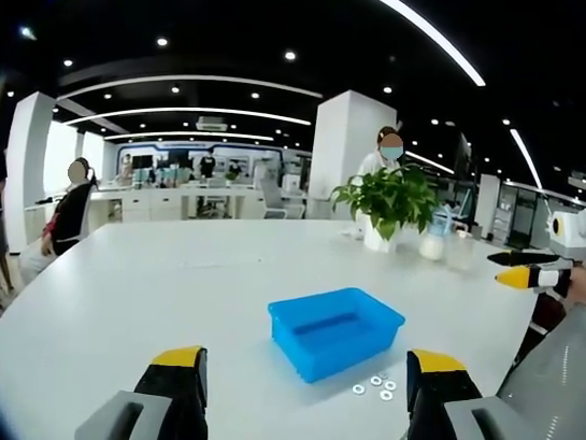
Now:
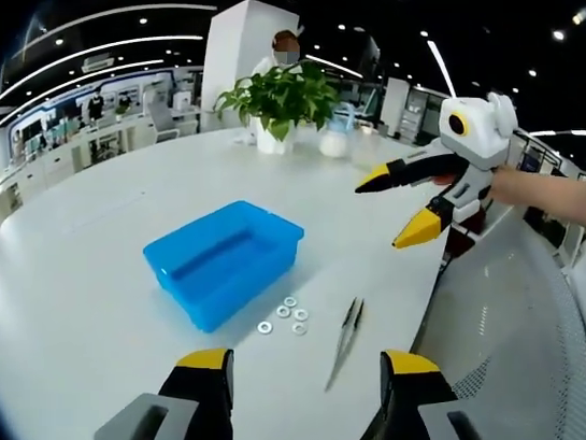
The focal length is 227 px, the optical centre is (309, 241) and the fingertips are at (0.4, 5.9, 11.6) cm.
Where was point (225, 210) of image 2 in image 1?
[340, 292]
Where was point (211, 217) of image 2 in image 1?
[329, 295]
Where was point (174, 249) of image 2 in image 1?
[296, 311]
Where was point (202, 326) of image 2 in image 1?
[306, 377]
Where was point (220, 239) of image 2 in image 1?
[332, 315]
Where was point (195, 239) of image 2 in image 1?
[312, 309]
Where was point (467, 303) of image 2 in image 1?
[525, 402]
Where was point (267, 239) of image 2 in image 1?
[370, 323]
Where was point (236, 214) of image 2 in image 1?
[348, 298]
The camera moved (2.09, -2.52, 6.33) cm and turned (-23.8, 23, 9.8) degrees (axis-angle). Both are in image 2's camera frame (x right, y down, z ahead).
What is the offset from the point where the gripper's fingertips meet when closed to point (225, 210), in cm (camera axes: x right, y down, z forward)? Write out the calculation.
Match in image 1: (340, 292)
Lens distortion: too large to triangulate
Depth by eye ≈ 30.4 cm
Right of the camera ≈ -11.9 cm
Down from the camera ≈ -4.4 cm
Offset = (right, down, depth) − fingertips = (-11.9, -4.4, 30.4) − (0.4, 5.9, 11.6) = (-12.3, -10.3, 18.8) cm
Would closing now pinch that exact spot? no
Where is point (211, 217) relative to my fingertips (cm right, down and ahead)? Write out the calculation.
Match in image 1: (329, 295)
Lens distortion: too large to triangulate
Depth by eye ≈ 28.7 cm
Right of the camera ≈ -13.3 cm
Down from the camera ≈ -3.2 cm
Offset = (right, down, depth) − fingertips = (-13.3, -3.2, 28.7) − (0.4, 5.9, 11.6) = (-13.7, -9.1, 17.1) cm
Would closing now pinch that exact spot? no
